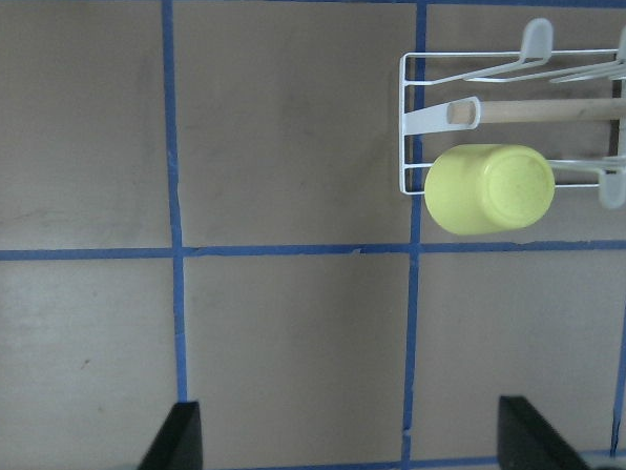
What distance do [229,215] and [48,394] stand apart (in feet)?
0.852

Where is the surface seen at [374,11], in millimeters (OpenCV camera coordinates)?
(58, -210, 458)

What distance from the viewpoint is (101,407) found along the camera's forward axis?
498mm

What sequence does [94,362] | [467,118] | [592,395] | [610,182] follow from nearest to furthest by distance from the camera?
1. [467,118]
2. [610,182]
3. [94,362]
4. [592,395]

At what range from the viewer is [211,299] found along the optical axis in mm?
489

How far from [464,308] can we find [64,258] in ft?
1.327

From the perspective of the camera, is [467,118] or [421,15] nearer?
[467,118]

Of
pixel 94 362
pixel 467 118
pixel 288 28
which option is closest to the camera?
pixel 467 118

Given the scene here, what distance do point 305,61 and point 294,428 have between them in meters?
0.372

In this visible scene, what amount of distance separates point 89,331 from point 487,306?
0.406m

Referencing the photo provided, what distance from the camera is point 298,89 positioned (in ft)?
1.523

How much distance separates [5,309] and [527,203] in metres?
0.479

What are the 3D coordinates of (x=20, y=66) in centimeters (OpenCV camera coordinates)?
(-26.8, -15.4, 44.3)

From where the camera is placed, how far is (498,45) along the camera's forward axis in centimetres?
47.1

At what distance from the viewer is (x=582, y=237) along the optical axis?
50.8 cm

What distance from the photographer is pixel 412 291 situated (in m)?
0.504

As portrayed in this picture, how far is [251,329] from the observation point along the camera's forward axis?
1.631 ft

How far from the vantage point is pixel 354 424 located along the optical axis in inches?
20.50

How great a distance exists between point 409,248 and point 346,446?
22.3 cm

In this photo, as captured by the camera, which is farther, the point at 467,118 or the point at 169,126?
the point at 169,126

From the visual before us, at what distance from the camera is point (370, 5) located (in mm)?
457

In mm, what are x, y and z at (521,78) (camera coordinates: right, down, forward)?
(187, -140, 438)
